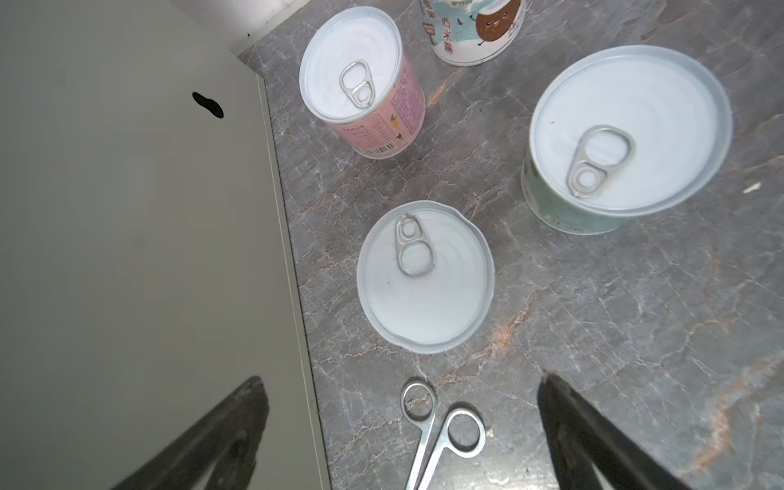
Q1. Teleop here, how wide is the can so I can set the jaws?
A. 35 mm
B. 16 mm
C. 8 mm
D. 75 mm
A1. D.

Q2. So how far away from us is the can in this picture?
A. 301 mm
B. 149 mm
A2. B.

